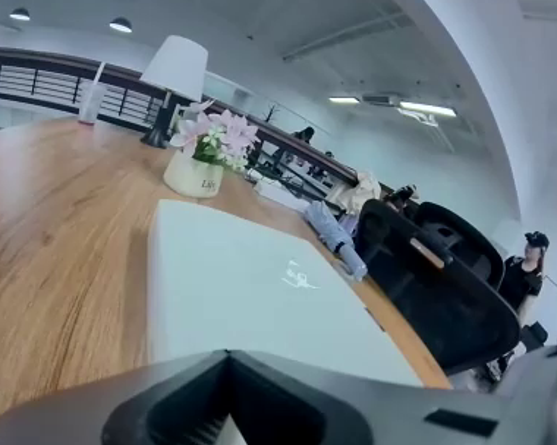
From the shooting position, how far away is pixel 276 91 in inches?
215.81

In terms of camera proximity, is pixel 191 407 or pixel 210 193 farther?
pixel 210 193

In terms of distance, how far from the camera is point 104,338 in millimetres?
121

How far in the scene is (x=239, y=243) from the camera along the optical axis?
0.755 feet

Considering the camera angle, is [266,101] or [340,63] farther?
[266,101]

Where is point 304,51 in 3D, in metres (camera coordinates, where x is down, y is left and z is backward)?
(-3.885, -0.746, -4.528)

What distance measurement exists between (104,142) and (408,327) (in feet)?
2.946

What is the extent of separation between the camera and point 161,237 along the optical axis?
0.173 meters

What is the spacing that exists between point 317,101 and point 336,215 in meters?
5.609

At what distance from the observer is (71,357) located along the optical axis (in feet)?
0.304

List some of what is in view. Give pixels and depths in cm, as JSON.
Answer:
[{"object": "white lamp", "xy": [176, 75], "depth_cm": 58.3}]

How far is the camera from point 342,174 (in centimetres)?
134.3

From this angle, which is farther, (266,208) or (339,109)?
(339,109)

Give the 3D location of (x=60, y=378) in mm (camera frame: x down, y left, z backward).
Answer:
(102, 134, -77)

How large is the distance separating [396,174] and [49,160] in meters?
5.768

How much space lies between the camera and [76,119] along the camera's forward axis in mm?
572

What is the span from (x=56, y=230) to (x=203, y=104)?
0.367m

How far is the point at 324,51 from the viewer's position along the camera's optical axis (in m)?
4.440
